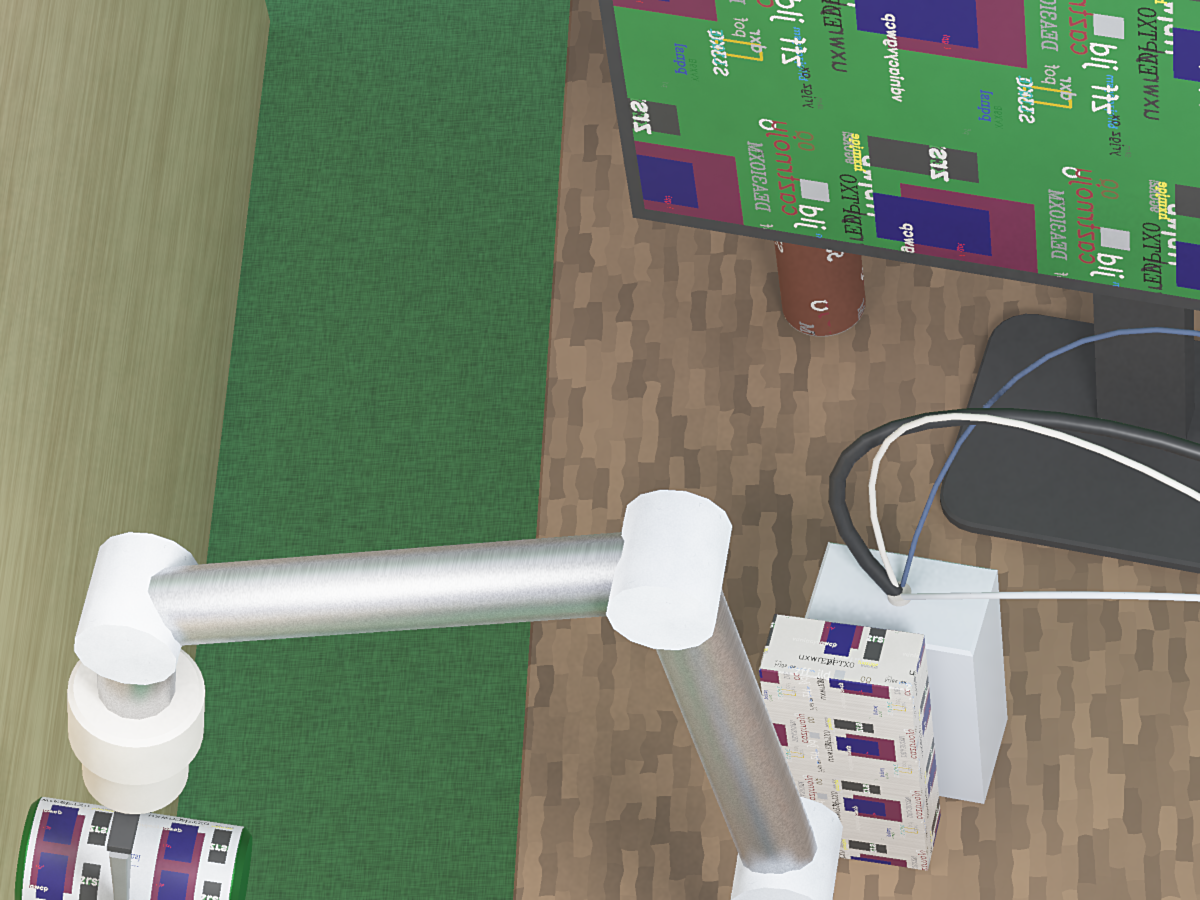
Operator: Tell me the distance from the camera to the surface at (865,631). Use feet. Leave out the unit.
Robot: 8.3
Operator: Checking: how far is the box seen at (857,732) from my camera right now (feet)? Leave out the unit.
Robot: 8.3
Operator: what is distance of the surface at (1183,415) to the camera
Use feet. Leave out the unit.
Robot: 9.1
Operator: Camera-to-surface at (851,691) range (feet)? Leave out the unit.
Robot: 8.2
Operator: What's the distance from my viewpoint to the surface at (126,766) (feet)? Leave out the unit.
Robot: 7.8
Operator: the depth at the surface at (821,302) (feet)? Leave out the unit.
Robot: 9.4
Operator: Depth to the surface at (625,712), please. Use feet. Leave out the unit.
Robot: 9.0
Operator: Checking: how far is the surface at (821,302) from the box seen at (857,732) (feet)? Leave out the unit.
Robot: 1.3
